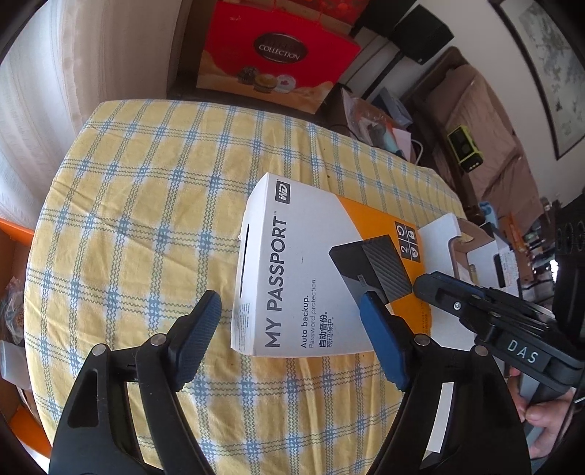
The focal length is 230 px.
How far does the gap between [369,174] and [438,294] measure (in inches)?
6.35

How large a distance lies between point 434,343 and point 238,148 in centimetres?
18.9

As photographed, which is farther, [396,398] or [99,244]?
[396,398]

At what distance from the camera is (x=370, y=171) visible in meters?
0.248

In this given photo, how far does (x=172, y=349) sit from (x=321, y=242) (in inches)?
3.70

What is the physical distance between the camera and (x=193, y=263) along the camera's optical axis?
0.133 meters

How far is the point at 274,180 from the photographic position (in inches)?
5.15

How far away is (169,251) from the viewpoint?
0.424ft

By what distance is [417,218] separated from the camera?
0.259 meters

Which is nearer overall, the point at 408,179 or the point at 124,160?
the point at 124,160

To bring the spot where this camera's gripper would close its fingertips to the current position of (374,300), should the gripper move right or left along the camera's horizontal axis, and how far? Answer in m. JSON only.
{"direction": "right", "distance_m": 0.041}

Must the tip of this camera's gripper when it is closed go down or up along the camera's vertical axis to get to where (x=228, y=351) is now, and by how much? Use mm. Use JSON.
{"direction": "down", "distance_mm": 35}

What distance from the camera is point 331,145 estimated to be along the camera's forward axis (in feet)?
0.761

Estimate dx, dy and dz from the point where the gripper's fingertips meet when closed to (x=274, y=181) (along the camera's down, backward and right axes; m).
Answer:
(-0.067, 0.000, -0.009)

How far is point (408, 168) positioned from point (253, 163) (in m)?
0.230

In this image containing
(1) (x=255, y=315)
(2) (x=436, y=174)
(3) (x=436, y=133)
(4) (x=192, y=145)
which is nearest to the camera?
(1) (x=255, y=315)

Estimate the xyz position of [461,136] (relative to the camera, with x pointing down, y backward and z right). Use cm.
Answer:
(-31.9, -52.2, 55.1)

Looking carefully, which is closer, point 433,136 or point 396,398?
point 396,398

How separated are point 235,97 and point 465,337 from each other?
0.601 m

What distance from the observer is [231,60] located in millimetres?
376

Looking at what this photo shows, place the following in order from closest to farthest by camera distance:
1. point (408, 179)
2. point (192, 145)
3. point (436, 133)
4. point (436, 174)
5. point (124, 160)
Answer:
point (124, 160)
point (192, 145)
point (408, 179)
point (436, 174)
point (436, 133)

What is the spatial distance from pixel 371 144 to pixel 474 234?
43.3 cm

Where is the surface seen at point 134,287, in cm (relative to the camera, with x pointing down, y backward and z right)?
(3.2, -11.2, -9.6)

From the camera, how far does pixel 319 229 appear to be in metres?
0.131

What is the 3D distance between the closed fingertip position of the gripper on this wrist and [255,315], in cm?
3.7

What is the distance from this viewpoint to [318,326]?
107mm

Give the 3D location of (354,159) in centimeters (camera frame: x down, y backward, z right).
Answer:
(-8.7, -24.2, 7.2)
